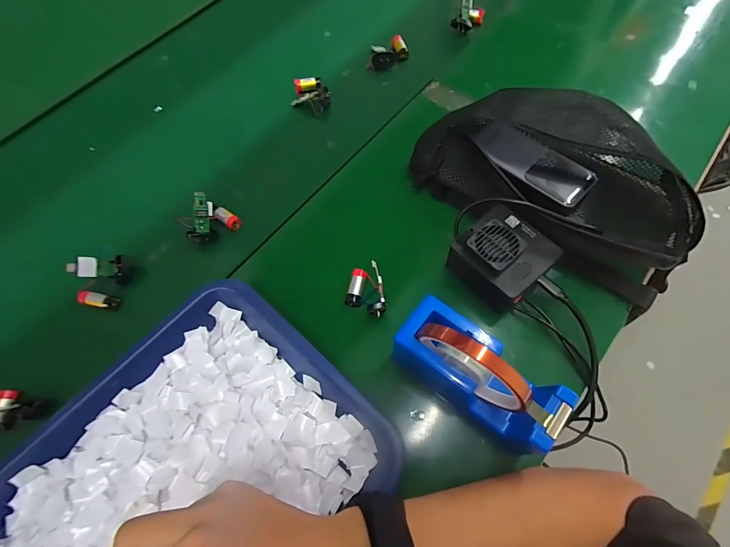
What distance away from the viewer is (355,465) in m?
0.303

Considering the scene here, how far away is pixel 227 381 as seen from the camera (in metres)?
0.336

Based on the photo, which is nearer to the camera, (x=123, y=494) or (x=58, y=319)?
(x=123, y=494)

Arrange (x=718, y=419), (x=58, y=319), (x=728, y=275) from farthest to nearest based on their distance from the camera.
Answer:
(x=728, y=275) → (x=718, y=419) → (x=58, y=319)

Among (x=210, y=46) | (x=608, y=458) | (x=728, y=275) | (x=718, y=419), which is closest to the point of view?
(x=608, y=458)

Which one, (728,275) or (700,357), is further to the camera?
(728,275)

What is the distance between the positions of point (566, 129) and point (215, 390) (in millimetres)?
415

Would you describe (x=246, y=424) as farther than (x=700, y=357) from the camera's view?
No

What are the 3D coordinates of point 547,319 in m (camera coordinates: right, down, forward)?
(0.173, 0.044, 0.346)

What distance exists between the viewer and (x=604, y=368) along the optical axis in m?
0.987

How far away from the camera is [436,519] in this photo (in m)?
0.218

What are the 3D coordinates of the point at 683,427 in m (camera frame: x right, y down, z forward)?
(0.815, 0.394, 0.935)

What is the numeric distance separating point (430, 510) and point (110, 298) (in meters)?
0.362

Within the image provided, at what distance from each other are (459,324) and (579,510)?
0.466 ft

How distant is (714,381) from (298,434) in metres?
1.210

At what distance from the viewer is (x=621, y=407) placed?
952 millimetres

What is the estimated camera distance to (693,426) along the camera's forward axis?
93.5 cm

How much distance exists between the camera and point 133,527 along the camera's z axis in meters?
0.191

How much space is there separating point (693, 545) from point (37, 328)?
657 millimetres

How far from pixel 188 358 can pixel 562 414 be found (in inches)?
12.57

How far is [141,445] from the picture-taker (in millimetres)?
318

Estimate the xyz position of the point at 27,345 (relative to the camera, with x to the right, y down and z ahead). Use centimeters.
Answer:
(-42.3, 9.0, 45.8)

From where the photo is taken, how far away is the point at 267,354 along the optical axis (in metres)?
0.348
